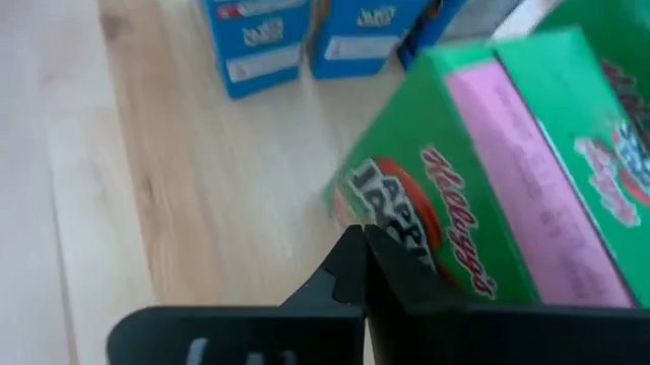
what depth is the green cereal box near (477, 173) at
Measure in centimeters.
6.0 centimeters
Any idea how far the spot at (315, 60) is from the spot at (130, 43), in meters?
0.147 meters
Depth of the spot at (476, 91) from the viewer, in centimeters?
6.1 centimeters
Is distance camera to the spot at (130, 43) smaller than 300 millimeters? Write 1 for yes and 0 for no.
1
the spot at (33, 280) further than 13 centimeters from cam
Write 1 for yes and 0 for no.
1
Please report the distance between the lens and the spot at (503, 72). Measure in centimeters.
6.2 centimeters
